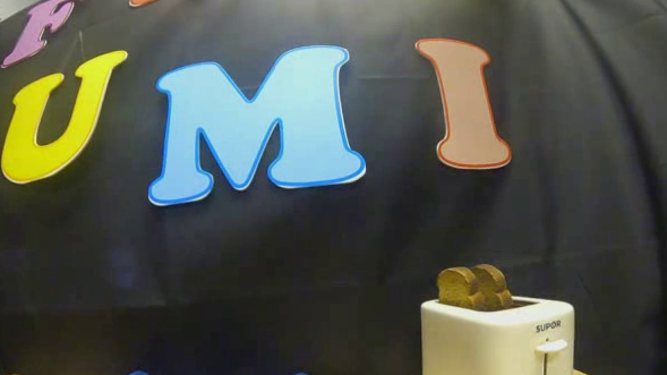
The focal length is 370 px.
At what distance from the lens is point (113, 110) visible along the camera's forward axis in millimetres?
587

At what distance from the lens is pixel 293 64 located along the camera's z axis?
641 mm

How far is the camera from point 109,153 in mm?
561

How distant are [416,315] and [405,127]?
14.14 inches

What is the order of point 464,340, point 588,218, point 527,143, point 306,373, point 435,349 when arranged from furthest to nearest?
point 527,143 → point 588,218 → point 306,373 → point 435,349 → point 464,340

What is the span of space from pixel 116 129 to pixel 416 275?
0.605m

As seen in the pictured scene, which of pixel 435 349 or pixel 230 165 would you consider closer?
pixel 435 349

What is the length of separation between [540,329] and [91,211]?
2.230ft

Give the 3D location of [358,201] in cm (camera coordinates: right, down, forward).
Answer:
(3.9, 2.4, 56.6)

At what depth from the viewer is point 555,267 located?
1.810 ft

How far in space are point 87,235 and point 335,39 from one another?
61.9 centimetres

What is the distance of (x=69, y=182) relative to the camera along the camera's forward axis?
0.541 meters

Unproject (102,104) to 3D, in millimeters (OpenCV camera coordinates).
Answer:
(-440, -212, 589)

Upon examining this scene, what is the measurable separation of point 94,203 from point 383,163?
50.3 cm

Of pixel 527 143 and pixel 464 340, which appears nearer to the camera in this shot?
pixel 464 340

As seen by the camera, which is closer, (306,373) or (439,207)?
(306,373)

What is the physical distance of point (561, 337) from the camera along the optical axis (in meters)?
0.266

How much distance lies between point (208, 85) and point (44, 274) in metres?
0.500

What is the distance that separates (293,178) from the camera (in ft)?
1.846

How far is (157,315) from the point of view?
1.635 feet

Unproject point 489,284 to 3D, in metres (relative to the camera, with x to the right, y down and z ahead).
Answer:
(0.183, 0.120, 0.375)

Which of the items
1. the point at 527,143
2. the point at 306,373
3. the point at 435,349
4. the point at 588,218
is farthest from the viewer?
the point at 527,143

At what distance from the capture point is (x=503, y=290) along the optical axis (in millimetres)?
367
